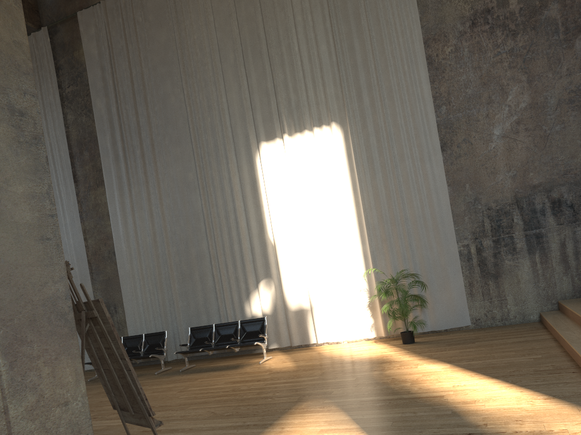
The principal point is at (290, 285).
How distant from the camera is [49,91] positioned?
1247cm

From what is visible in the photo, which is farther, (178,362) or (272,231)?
(178,362)

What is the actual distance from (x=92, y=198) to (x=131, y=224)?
5.07 feet

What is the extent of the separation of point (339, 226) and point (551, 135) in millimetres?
4081

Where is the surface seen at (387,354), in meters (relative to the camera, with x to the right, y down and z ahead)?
(1.59, 1.15, 8.15)

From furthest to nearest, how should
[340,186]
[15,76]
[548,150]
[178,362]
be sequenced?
[178,362] > [340,186] > [548,150] > [15,76]

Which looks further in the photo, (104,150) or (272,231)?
(104,150)

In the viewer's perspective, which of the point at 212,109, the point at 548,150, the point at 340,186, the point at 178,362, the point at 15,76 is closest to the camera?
the point at 15,76

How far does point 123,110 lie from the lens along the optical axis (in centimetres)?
1169

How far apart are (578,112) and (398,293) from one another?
4369 mm

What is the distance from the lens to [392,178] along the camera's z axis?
958 centimetres

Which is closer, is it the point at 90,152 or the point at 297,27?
the point at 297,27

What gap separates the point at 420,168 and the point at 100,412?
6.96 metres

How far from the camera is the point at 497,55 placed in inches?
353

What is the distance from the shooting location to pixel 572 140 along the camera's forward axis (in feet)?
28.3

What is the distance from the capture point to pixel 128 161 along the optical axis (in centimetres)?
1170

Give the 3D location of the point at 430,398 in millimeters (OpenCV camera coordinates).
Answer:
(1454, 1184, 5183)

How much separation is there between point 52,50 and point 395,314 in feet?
35.1

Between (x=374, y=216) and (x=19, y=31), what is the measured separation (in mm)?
7373

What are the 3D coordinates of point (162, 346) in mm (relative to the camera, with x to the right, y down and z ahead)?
(-2751, 1326, 10722)

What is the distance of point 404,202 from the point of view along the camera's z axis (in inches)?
376

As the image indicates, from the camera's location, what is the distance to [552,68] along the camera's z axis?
866 centimetres

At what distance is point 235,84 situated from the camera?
1065 centimetres
